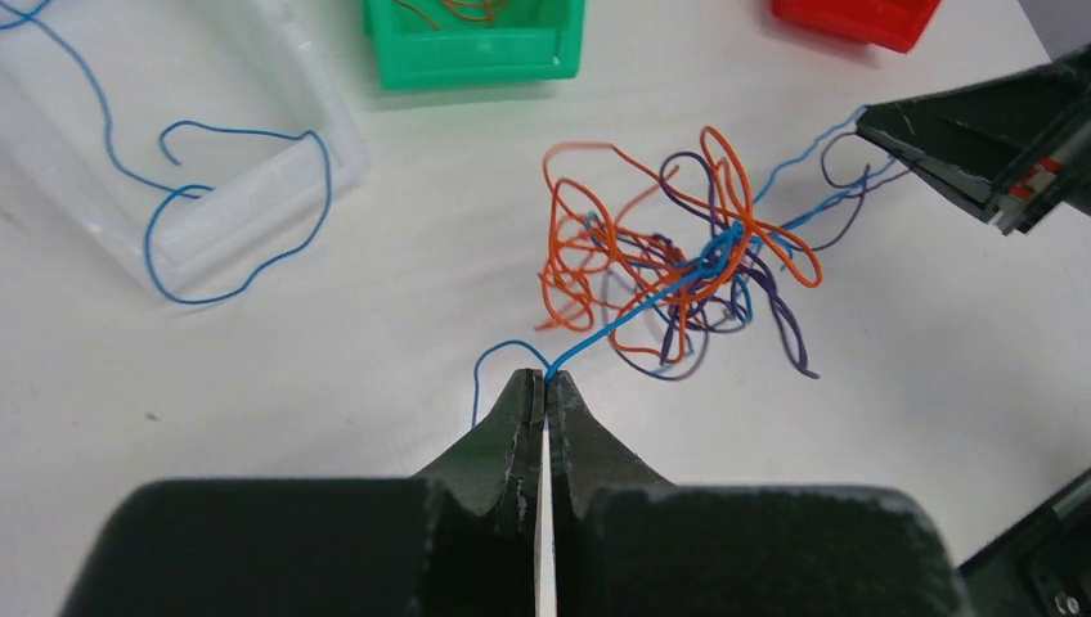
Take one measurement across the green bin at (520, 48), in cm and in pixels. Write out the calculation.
True size ≈ 11.8 cm
Opposite edges: (375, 44), (580, 44)
Size in pixels = 580 − 375 = 205 px
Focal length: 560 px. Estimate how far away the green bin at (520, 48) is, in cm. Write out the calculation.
Depth = focal length × true size / size in pixels = 560 × 11.8 / 205 = 32.2 cm
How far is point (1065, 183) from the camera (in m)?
0.248
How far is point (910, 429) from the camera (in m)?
0.388
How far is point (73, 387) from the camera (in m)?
0.256
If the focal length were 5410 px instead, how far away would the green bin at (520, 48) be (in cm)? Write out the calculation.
Depth = focal length × true size / size in pixels = 5410 × 11.8 / 205 = 311.4 cm
